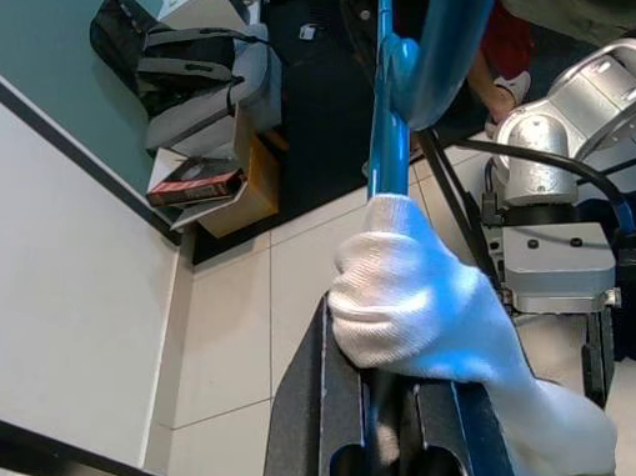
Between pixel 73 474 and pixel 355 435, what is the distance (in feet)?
4.179

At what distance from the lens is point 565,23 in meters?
0.809

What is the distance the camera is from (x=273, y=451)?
70 mm

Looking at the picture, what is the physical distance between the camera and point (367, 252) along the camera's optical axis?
0.251 ft

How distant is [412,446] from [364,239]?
0.099 feet

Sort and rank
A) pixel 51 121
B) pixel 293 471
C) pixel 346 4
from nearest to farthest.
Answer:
pixel 293 471
pixel 346 4
pixel 51 121

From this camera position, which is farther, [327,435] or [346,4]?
[346,4]

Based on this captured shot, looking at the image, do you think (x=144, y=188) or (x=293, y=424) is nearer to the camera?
(x=293, y=424)

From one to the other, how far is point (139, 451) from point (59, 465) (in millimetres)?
177

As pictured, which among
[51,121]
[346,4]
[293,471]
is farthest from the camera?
[51,121]

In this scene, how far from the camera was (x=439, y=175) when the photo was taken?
0.813 meters

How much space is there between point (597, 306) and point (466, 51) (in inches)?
10.41

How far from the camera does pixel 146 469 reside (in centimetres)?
120.4

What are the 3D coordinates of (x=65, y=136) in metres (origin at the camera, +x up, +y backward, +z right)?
(0.279, -1.401, -0.692)

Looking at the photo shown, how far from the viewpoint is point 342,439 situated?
0.219ft

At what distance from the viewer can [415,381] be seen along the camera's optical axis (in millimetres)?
73

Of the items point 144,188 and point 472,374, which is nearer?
point 472,374

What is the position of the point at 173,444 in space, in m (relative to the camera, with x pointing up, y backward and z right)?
(-0.515, -1.284, -0.361)

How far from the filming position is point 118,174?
4.987 feet

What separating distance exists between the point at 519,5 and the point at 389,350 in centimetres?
93.2

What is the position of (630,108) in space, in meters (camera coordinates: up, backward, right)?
(0.086, -0.324, 0.207)

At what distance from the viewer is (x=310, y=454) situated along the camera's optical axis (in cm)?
6.6

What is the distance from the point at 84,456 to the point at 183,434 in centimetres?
24.4
